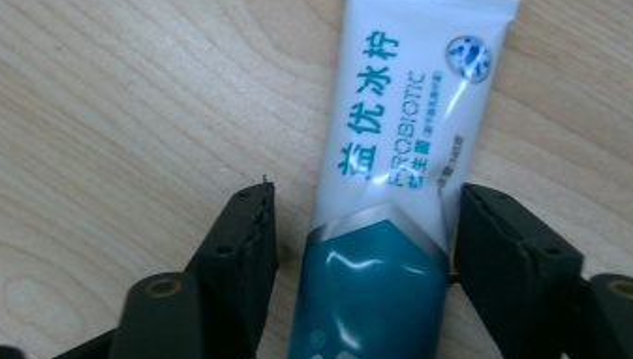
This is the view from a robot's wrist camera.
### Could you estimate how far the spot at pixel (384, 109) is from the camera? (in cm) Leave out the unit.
9.6

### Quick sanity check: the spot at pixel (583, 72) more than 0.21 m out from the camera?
no

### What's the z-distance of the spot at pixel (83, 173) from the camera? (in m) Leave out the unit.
0.114

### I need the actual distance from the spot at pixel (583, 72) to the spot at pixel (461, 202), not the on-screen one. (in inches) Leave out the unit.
2.5

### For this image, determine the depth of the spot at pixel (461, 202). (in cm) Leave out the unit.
8.7

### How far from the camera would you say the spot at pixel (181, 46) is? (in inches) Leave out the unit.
4.6

